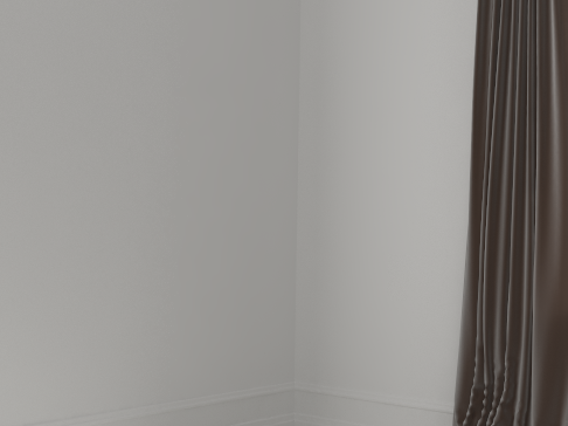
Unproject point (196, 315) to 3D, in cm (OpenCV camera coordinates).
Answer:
(-38, 45, 451)

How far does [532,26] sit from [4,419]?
2499 millimetres

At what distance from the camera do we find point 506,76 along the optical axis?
4158 mm

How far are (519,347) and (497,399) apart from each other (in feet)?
0.79

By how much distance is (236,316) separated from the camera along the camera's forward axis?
470 cm

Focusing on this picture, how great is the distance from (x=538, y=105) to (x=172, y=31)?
5.07 ft

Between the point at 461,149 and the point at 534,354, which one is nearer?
the point at 534,354

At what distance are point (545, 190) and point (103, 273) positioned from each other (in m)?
1.77

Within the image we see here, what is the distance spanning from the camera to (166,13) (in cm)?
437

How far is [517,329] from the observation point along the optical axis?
13.4 ft

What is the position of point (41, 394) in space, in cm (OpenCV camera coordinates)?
(-91, 68, 391)

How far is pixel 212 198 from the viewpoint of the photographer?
4.58 metres

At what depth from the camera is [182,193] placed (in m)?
4.45

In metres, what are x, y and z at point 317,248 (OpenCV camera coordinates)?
(0.16, 0.17, 4.93)

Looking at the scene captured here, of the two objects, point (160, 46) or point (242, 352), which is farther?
point (242, 352)

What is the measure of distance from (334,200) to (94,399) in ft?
4.86

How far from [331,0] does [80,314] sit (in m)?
1.92

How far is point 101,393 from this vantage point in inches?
162

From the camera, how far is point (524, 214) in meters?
4.08

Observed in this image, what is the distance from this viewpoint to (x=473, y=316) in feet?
13.9

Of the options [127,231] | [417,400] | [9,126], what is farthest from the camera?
[417,400]

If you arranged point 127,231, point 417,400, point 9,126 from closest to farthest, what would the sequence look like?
point 9,126 < point 127,231 < point 417,400

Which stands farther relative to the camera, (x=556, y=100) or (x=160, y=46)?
(x=160, y=46)
